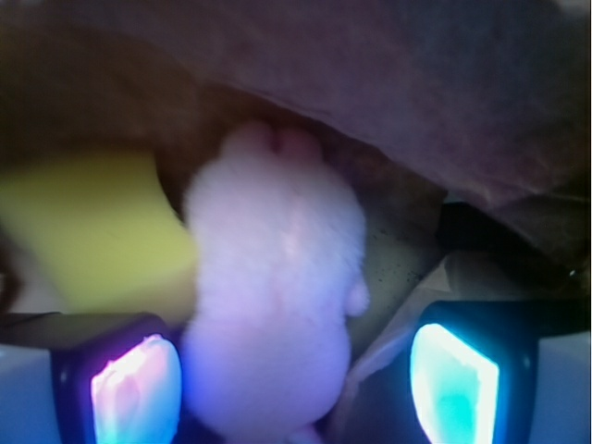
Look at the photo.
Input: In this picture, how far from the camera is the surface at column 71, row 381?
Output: The camera is 1.7 inches from the surface at column 71, row 381.
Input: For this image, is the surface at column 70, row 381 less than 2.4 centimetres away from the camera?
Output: no
